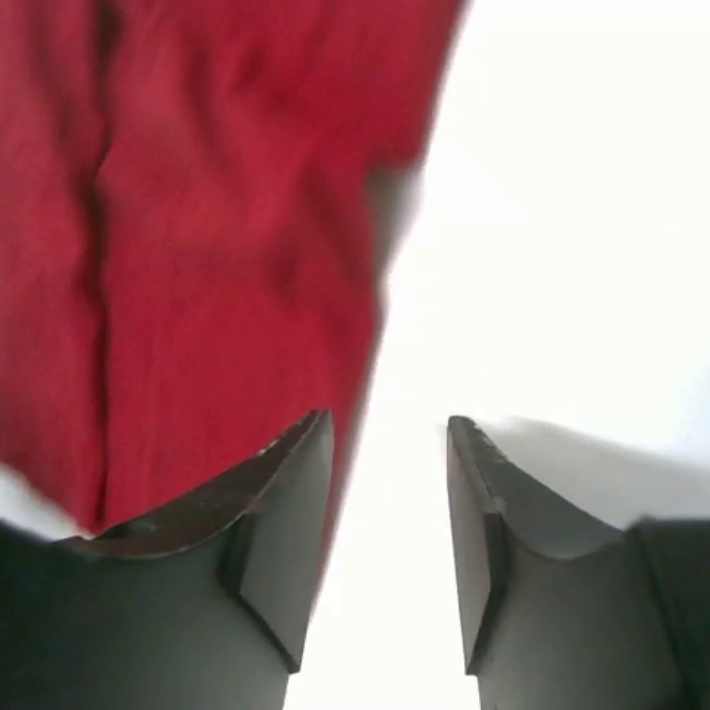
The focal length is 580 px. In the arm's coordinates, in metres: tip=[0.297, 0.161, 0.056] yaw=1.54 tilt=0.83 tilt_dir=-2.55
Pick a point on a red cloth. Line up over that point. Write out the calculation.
Red cloth: at (172, 156)
Going straight down, the gripper lands at: (468, 387)
Error right in the image ≈ -0.121 m
Error up in the image ≈ 0.075 m
Image right, in the arm's axes = (cos(yaw), sin(yaw)) = (cos(1.54), sin(1.54)) = (0.031, 1.000)
Image up, in the arm's axes = (-sin(yaw), cos(yaw)) = (-1.000, 0.031)
Move = error right · image right + error up · image up = -0.121 · (0.031, 1.000) + 0.075 · (-1.000, 0.031) = (-0.079, -0.119) m
New position = tip + move = (0.297, 0.161) + (-0.079, -0.119) = (0.218, 0.042) m
Length of the move = √((-0.079)² + (-0.119)²) = 0.143 m
Lined up to begin with (within 0.02 m)? 0.143 ≥ 0.02, so no
